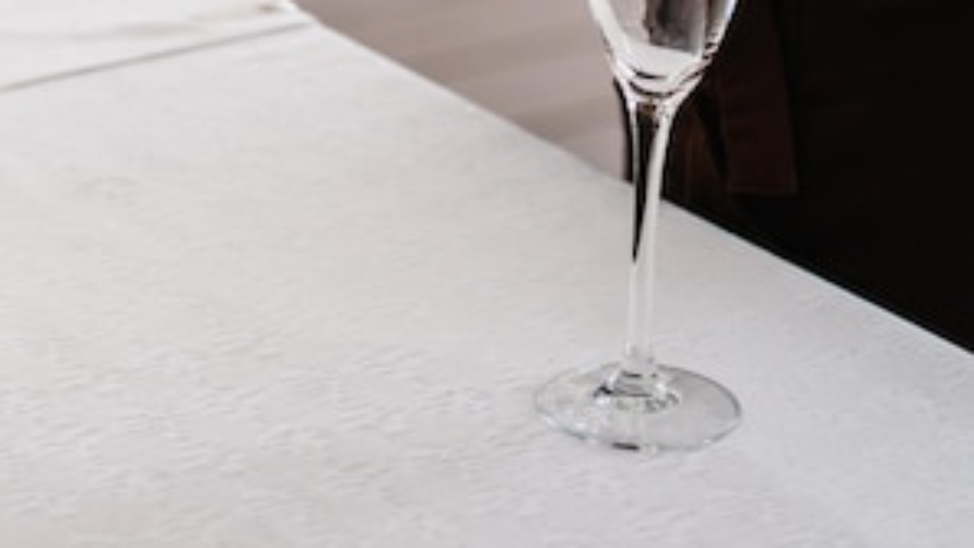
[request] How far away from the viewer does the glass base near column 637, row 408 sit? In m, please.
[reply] 1.59 m.
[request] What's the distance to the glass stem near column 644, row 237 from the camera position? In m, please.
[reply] 1.60 m.
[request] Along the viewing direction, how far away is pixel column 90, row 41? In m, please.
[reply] 1.89 m.
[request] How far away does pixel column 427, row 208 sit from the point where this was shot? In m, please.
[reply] 1.74 m.
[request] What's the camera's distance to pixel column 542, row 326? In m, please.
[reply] 1.65 m.
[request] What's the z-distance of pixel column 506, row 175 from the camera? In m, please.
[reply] 1.76 m.
